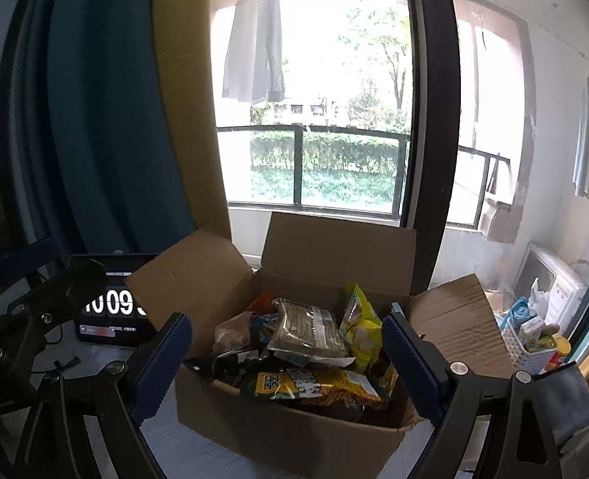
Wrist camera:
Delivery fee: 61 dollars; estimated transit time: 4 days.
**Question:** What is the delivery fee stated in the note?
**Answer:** 61 dollars

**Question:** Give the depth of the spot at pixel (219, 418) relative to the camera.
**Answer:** Roughly 0.231 m

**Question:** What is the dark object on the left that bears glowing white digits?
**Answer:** It is a digital display resembling a clock.

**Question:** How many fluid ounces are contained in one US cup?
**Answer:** 8 fluid ounces

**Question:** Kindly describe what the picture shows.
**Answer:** The picture shows dark gripper arms in front of an open cardboard box of packaged goods, with a window, curtains, a digital display and a basket of items in the surroundings.

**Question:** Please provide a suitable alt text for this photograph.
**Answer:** An open cardboard box filled with assorted packets stands before a bright window.

